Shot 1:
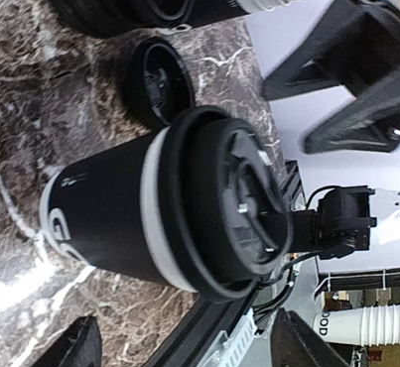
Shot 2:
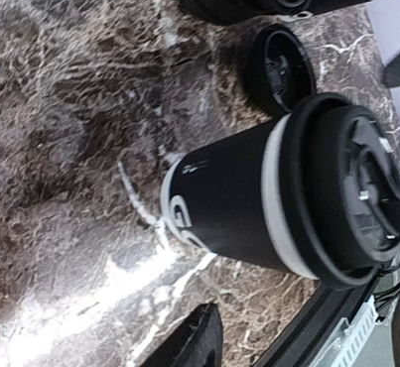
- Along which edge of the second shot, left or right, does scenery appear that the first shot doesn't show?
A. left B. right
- A
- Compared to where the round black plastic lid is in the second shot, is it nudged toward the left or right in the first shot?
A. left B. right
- A
